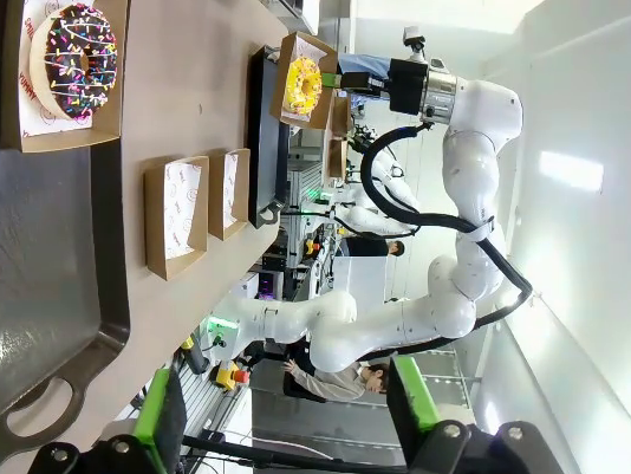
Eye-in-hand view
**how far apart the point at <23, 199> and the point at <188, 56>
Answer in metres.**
0.357 m

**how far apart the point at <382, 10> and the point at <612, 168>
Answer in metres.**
2.912 m

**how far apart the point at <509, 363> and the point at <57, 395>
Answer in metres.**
4.019 m

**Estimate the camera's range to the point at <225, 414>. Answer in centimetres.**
122.4 cm

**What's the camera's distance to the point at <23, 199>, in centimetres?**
28.1 cm

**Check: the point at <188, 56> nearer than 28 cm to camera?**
No

